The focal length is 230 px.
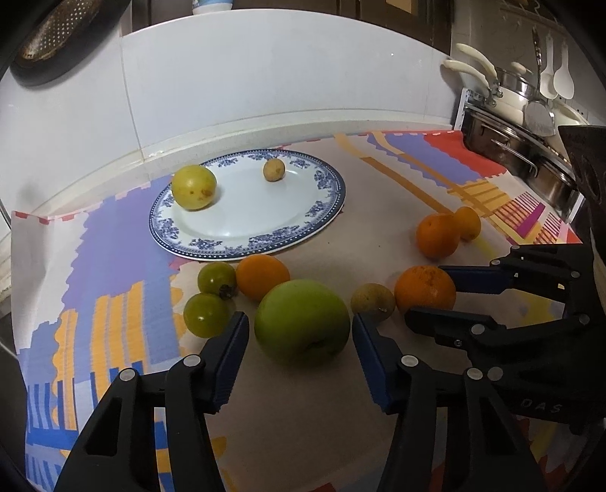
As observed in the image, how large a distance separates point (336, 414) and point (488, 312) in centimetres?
14.7

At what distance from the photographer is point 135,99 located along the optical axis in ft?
0.654

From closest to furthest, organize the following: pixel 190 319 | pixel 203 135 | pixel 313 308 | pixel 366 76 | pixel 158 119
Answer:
pixel 313 308
pixel 190 319
pixel 158 119
pixel 203 135
pixel 366 76

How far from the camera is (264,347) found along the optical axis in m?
0.104

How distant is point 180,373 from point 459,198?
0.352 metres

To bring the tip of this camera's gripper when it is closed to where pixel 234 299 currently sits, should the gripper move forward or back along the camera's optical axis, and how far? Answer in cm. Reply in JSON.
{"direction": "forward", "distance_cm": 2.7}

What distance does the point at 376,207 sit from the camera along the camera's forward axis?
237mm

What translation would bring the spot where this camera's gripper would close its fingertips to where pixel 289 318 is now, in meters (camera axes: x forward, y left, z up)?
(-0.030, 0.004, 0.008)

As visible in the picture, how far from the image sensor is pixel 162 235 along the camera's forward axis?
0.626 ft

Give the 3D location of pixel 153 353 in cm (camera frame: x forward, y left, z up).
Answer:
(12.6, 10.0, -6.5)

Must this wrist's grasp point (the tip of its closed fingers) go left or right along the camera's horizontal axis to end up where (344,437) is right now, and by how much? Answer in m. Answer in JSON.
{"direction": "right", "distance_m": 0.024}

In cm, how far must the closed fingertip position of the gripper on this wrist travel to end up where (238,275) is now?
4.7

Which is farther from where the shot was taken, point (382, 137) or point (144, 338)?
point (382, 137)

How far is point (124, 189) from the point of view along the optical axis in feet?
0.860

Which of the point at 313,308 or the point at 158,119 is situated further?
the point at 158,119

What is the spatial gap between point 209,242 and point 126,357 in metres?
0.117

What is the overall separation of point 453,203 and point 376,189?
0.362 ft

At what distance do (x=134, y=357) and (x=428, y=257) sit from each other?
242 mm

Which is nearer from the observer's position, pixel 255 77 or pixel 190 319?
pixel 190 319

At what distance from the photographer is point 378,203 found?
241mm

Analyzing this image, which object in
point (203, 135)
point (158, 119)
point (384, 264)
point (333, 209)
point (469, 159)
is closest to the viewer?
point (384, 264)

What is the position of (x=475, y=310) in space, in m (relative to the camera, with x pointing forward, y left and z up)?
(0.145, -0.141, -0.043)

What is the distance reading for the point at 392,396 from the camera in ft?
0.204

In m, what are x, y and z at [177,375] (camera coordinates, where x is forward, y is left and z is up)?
(0.062, 0.041, -0.039)

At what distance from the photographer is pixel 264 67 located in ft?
0.825

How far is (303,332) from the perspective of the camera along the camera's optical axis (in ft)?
0.323

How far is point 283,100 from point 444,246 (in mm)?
309
